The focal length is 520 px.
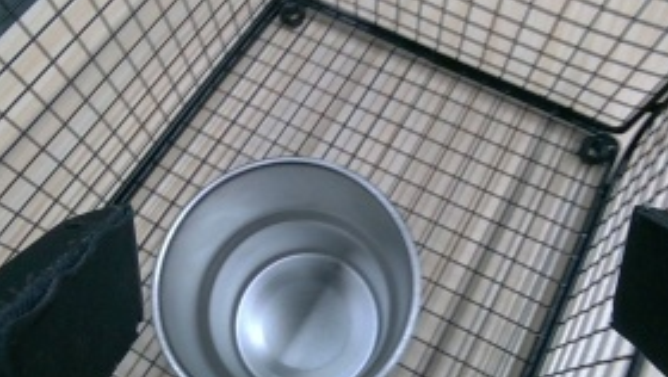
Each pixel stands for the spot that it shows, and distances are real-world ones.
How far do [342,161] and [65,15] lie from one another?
19.3cm

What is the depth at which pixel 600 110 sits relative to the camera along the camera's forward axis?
274 millimetres

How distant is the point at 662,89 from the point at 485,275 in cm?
11.0

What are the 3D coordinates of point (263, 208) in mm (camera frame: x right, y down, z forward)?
(-26, 7, 191)

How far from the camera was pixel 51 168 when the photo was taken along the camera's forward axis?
0.271 metres

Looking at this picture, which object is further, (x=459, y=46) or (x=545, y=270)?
(x=459, y=46)

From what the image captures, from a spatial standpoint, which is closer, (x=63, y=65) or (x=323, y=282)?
(x=323, y=282)

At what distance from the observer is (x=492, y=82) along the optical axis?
276 millimetres

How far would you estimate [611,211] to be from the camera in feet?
0.822

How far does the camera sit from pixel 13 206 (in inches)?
10.39

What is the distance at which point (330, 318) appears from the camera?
0.236 metres

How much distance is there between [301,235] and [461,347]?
0.088m

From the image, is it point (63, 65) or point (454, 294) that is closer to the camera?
point (454, 294)

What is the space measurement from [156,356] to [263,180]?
113mm

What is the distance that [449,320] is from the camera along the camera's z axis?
0.770 ft

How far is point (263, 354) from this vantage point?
0.229m

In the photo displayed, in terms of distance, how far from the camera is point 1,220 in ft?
0.856

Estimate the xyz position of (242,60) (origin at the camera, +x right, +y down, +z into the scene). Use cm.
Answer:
(-5.2, -7.3, 29.5)

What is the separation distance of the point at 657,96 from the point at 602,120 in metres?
0.051

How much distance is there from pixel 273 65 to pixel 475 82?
0.368ft

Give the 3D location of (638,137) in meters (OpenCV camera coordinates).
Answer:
(0.143, -0.024, 0.242)
